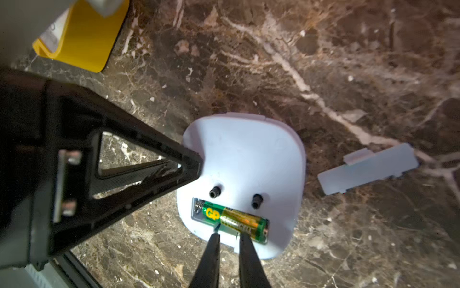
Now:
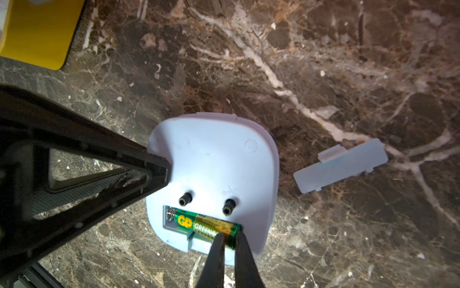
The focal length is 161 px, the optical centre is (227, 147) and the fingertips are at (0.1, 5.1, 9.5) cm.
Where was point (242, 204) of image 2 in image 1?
[269, 199]
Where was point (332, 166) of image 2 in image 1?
[358, 169]
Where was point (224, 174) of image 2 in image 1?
[253, 169]
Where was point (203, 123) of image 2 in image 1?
[235, 122]
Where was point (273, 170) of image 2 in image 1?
[302, 168]
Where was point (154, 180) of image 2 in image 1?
[188, 173]
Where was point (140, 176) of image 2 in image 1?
[176, 168]
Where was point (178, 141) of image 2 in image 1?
[210, 138]
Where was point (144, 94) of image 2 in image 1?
[175, 95]
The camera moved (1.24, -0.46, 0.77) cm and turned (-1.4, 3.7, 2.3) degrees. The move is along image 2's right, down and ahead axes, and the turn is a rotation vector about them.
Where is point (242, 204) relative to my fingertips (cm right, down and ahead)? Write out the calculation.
Match in image 1: (269, 199)
Lens distortion: small
With the camera's turn undone = (269, 199) rotated by (1.4, -3.7, -2.3) degrees = (260, 192)
Shift in x = 260 − 242 = 18 px
Pixels from centre = 260 − 227 = 33 px
Depth = (focal length × move right − pixels from centre × move ahead) / shift = (161 × 1.24 − 33 × 0.77) / 18 = (199.64 − 25.41) / 18 = 174.23 / 18 = 9.7 cm
Right of the camera ≈ 0.9 cm
Down from the camera ≈ 3.1 cm
From the fingertips = (right, down, depth) − fingertips = (0.9, 3.1, 9.7) − (0.1, 5.1, 9.5) = (0.8, -2.0, 0.2) cm
If I closed now, would that point be between the fingertips? maybe
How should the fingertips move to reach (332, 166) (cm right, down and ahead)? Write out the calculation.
Match in image 1: (358, 169)
Lens distortion: small
With the camera's turn undone = (358, 169) rotated by (1.4, -3.7, -2.3) degrees = (342, 159)
Shift in x = 342 − 332 = 10 px
Pixels from centre = 342 − 227 = 115 px
Depth = (focal length × move right − pixels from centre × move ahead) / shift = (161 × 1.24 − 115 × 0.77) / 10 = (199.64 − 88.55) / 10 = 111.09 / 10 = 11.1 cm
Right of the camera = (x − centre x) × depth / focal length = (332 − 227) × 11.1 / 161 = 7.2 cm
Down from the camera = (y − centre y) × depth / focal length = (166 − 147) × 11.1 / 161 = 1.3 cm
From the fingertips = (right, down, depth) − fingertips = (7.2, 1.3, 11.1) − (0.1, 5.1, 9.5) = (7.1, -3.8, 1.6) cm
If I closed now, would that point be between the fingertips? no
